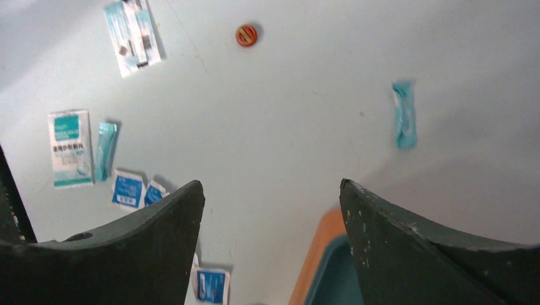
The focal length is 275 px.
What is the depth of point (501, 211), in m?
0.293
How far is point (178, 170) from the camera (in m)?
0.343
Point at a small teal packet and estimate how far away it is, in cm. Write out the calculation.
Location: (403, 114)
Opposite edges: (402, 81), (407, 149)
Span in the image = √((407 - 402)² + (149 - 81)²) = 68 px
Physical span ≈ 7.8 cm
Distance from the camera = focal length × physical span / span in the image = 275 × 7.8 / 68 = 31.5 cm
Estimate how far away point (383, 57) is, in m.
0.313
